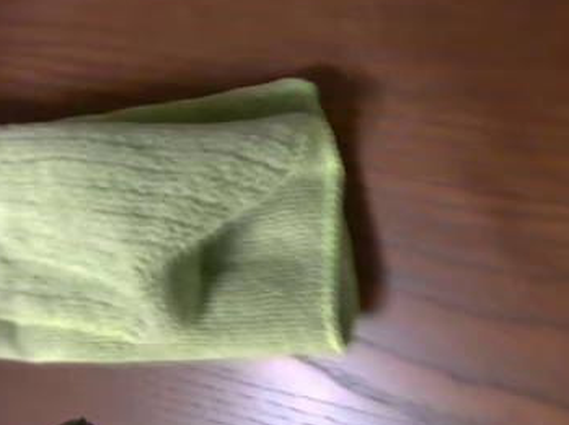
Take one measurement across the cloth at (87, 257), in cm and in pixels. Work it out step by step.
Physical size ≈ 9.7 cm
Opposite edges: (80, 117), (93, 361)
Apparent size = √((93 - 80)² + (361 - 117)²) = 244 px
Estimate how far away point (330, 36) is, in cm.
17.6
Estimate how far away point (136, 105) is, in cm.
20.5
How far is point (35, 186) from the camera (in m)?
0.191
